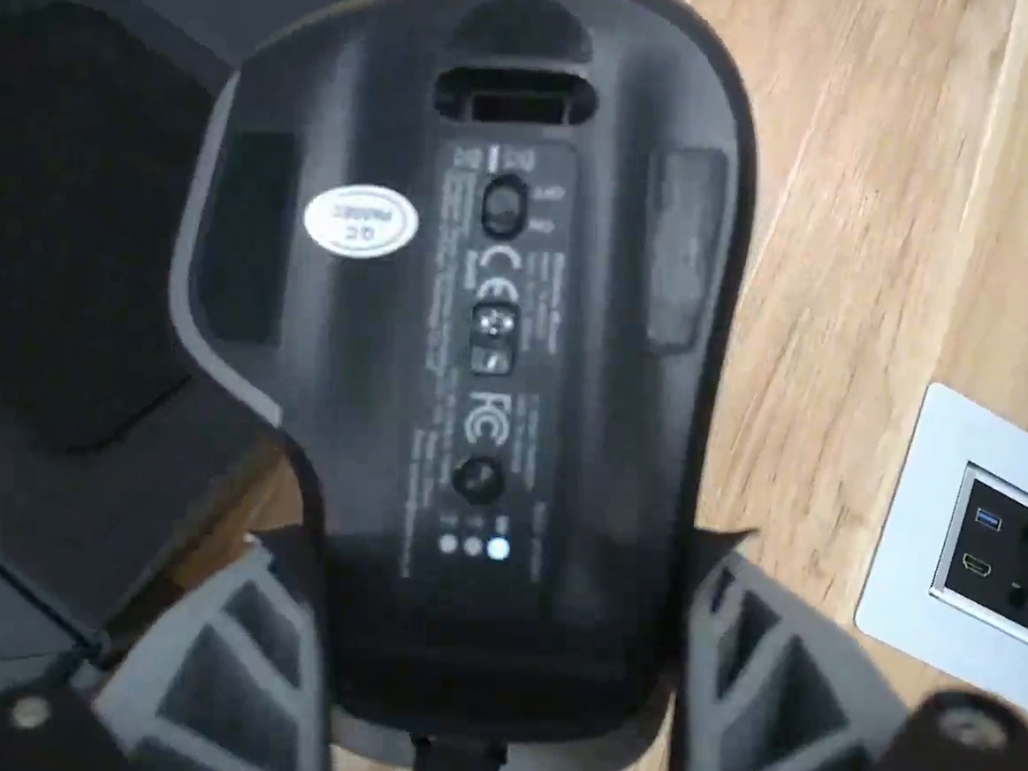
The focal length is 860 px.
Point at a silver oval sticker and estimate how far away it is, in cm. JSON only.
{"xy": [356, 217], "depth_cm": 11.4}
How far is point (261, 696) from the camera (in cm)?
8.4
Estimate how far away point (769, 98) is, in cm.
41.5
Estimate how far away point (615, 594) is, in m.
0.103
